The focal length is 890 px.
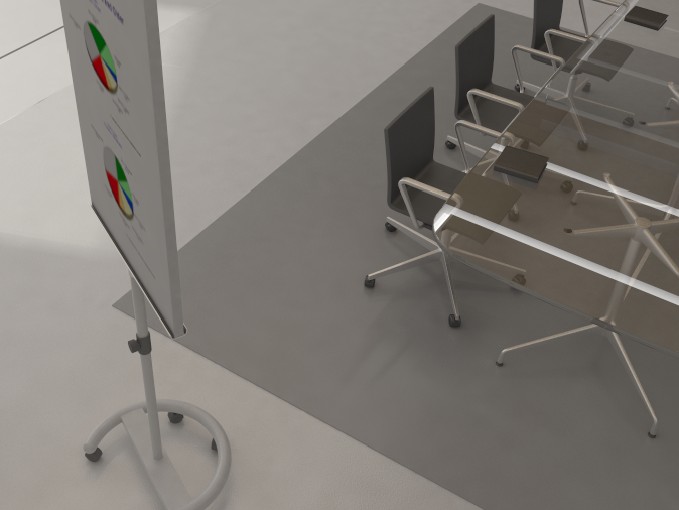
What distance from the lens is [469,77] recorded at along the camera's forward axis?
4428mm

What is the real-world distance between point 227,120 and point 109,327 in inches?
67.0

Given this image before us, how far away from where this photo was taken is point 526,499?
130 inches

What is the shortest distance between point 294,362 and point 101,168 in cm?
146

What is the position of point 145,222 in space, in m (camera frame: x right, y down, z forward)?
(-0.50, -0.08, 2.30)

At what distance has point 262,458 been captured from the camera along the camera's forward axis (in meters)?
3.38

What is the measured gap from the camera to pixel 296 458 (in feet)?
11.1

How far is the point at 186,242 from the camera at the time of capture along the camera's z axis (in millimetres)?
4277

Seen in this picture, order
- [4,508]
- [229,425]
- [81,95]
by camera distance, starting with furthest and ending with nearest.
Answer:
[229,425] → [4,508] → [81,95]

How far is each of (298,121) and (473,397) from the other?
2.15m

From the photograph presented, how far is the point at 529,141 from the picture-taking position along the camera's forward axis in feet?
12.4

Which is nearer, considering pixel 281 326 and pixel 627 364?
pixel 627 364

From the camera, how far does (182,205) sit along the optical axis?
14.7 ft

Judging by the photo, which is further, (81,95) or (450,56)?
(450,56)

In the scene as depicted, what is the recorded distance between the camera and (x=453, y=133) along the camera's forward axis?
5103mm

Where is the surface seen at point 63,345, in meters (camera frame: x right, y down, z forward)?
(-1.16, 0.38, 3.74)

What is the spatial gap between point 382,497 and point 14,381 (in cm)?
154

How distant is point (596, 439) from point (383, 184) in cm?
177

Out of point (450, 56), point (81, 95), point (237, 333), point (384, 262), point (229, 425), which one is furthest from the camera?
point (450, 56)

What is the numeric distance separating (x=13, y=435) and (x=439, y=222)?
1.80 meters

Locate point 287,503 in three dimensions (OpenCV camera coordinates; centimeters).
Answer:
(-19, 89, 324)

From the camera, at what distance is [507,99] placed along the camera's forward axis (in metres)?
4.17

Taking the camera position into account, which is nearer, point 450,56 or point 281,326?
point 281,326
